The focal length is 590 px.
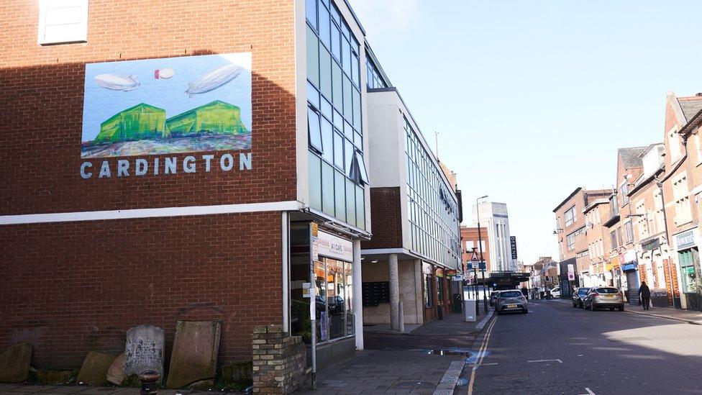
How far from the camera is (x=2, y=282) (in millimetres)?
12859

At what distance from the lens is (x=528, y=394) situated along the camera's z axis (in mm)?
9727

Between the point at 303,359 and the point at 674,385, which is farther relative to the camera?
the point at 303,359

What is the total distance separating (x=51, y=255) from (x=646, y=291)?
115 feet

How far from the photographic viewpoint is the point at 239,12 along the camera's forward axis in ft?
43.3

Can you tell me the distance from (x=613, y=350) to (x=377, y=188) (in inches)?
552

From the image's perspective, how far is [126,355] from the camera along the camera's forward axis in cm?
1154

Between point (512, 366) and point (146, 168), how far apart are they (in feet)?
30.5

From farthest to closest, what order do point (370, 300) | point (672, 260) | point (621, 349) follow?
point (672, 260) > point (370, 300) > point (621, 349)

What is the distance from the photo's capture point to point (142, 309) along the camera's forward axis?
12328mm

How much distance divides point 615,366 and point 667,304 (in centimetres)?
3056

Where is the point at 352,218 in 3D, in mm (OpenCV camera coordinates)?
(53, 611, 17312)

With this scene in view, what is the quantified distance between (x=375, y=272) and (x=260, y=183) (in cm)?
1785

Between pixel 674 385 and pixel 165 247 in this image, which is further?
pixel 165 247

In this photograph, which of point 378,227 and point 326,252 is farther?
point 378,227

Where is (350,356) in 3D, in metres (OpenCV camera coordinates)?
(-0.01, 4.50, 16.75)

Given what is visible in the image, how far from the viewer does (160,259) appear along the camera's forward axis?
1248 cm

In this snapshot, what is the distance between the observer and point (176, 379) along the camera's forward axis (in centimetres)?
1112

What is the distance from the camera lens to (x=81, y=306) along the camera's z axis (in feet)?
41.0

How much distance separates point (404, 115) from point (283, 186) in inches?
656

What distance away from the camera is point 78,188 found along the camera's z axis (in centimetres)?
1300

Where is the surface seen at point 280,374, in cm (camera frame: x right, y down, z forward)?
(-125, 314, 1051)

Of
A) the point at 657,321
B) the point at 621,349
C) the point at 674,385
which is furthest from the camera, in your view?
the point at 657,321
